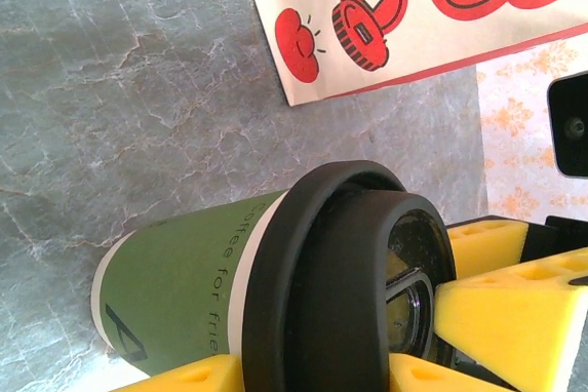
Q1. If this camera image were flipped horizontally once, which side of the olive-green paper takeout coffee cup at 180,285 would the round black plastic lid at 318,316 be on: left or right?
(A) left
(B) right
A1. (A) left

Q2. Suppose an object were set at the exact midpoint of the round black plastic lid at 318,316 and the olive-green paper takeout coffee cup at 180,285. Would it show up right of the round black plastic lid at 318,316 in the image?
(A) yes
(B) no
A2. (B) no

